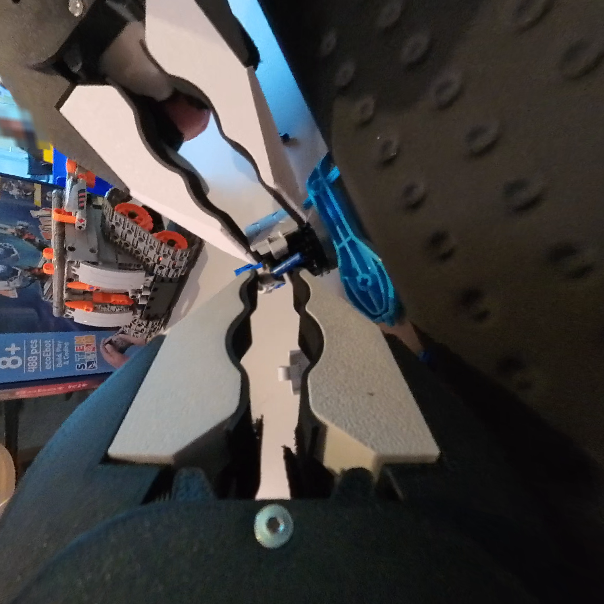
The spot at pixel (240, 64) lies at roughly 12.0 cm from the camera.
Relative to the camera, the spot at pixel (530, 212) sits at a depth of 9.1 cm.
Along the camera's viewing axis, the spot at pixel (215, 376) is 7.8 cm out.
The z-distance from the camera to the spot at pixel (45, 168) is 315.2 cm.
Of the spot at pixel (581, 254) and the spot at pixel (27, 58), the shallower in depth is the spot at pixel (581, 254).
